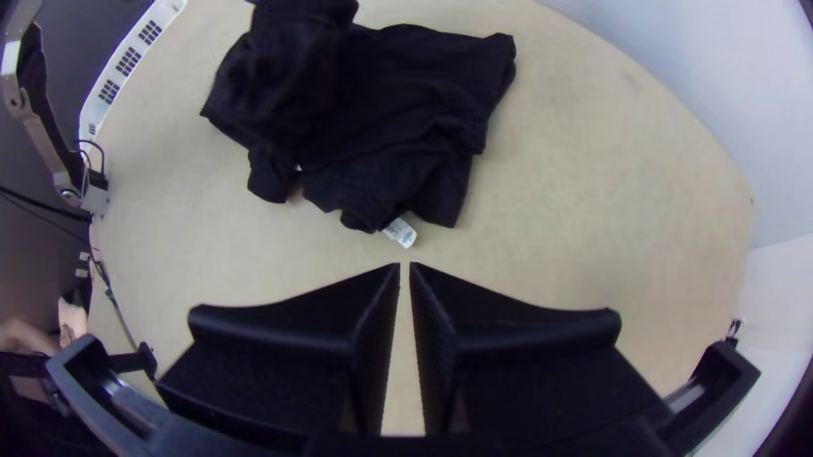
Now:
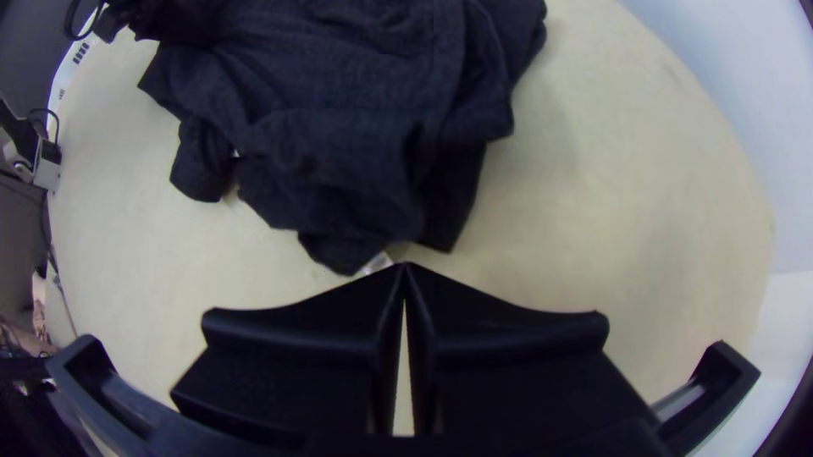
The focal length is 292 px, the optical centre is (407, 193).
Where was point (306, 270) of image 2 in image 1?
[359, 245]
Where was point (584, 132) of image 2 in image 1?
[546, 138]
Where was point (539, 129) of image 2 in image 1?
[511, 139]
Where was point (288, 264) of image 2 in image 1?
[345, 242]
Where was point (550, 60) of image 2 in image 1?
[519, 87]
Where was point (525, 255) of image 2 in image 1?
[506, 224]
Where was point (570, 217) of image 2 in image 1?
[537, 197]
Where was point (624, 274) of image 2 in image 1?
[586, 237]
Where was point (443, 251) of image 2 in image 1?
[449, 228]
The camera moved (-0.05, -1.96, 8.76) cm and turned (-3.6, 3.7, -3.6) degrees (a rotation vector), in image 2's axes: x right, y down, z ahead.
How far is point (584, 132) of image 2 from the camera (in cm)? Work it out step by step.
In image 1: (546, 138)
Lens distortion: too large to triangulate
Estimated depth ≈ 16.9 cm
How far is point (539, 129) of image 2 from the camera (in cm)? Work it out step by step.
In image 1: (511, 139)
Lens distortion: too large to triangulate
Estimated depth ≈ 17.1 cm
